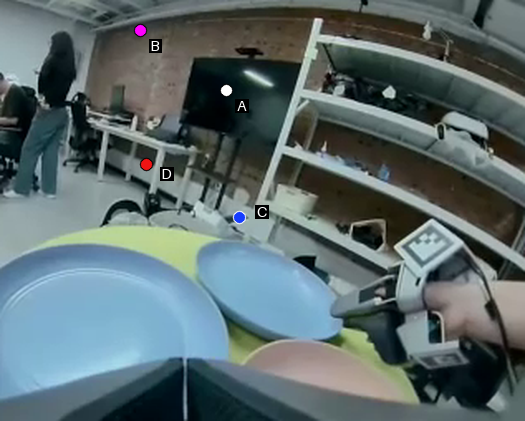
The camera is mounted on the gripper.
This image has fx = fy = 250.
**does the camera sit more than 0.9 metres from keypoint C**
yes

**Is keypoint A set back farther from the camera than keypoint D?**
no

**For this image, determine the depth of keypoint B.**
3.23 metres

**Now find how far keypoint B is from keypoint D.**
2.28 metres

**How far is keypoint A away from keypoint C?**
1.22 metres

